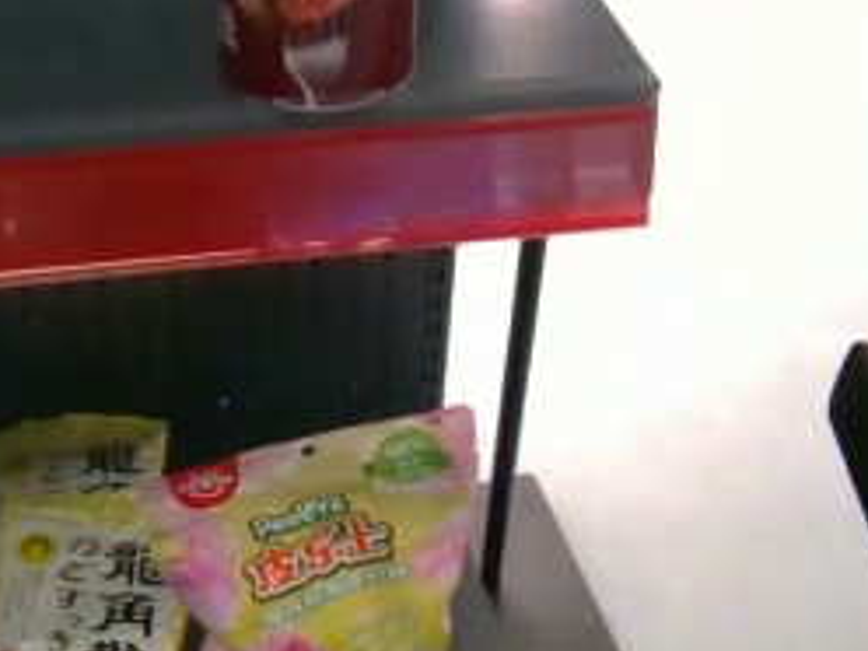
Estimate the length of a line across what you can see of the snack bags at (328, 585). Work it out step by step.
Real span ~ 15.4 cm
Edges: (193, 619), (468, 550)
Span in pixels = sqrt((468 - 193)**2 + (619 - 550)**2) = 284 px
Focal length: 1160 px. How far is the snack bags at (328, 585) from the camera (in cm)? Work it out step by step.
Distance = focal length * real span / span in pixels = 1160 * 15.4 / 284 = 62.9 cm
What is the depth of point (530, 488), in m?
1.392
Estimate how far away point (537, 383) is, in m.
1.548
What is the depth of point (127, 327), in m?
0.808
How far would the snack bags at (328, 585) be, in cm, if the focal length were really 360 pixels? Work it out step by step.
Distance = focal length * real span / span in pixels = 360 * 15.4 / 284 = 19.5 cm
